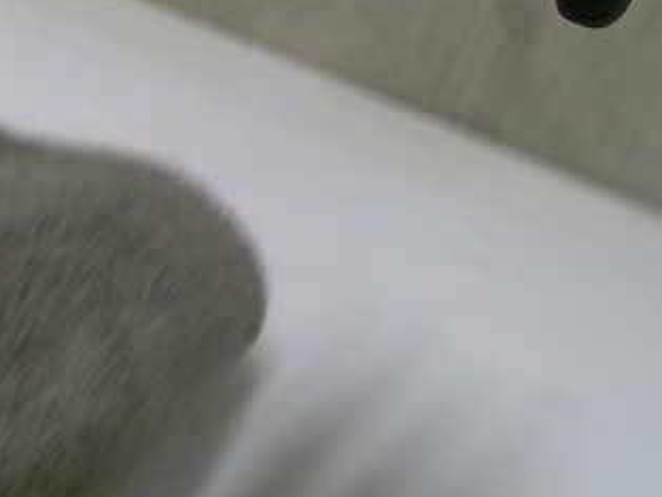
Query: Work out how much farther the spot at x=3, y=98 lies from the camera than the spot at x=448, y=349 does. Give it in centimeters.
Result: 10.6
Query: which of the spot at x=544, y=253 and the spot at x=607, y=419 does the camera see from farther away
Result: spot at x=544, y=253
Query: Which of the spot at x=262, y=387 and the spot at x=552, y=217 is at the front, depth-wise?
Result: spot at x=262, y=387
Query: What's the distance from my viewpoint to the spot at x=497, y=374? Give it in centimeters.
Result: 36.0
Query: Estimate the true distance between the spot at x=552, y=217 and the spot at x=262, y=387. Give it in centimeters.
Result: 32.2
